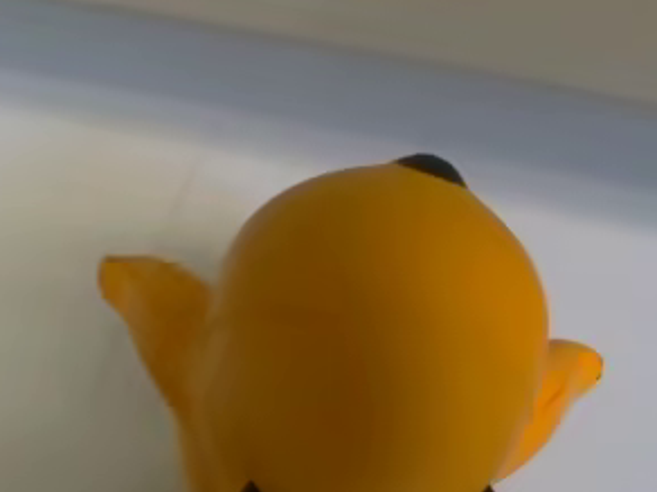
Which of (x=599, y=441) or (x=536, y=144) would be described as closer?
(x=599, y=441)

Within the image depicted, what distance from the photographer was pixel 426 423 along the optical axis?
6.7 cm

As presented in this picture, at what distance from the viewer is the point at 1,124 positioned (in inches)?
10.24

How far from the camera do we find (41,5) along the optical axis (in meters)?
0.30

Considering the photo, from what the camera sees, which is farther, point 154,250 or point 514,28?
point 514,28

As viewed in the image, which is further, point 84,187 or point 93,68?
point 93,68

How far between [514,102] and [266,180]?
99 millimetres

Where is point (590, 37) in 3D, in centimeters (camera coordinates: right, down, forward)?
(9.2, -7.3, 25.4)

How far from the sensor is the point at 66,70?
278 mm

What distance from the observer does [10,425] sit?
19.4 cm

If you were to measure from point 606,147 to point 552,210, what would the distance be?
3.8cm

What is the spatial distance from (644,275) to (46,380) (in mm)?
181

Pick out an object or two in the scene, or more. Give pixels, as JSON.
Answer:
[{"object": "orange toy", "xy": [379, 338]}]

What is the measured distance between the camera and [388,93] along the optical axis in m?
0.27

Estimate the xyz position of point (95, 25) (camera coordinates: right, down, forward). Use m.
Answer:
(-0.094, -0.089, 0.293)

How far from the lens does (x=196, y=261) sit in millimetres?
227

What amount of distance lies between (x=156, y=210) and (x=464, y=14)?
128 millimetres

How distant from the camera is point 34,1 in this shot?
302 mm
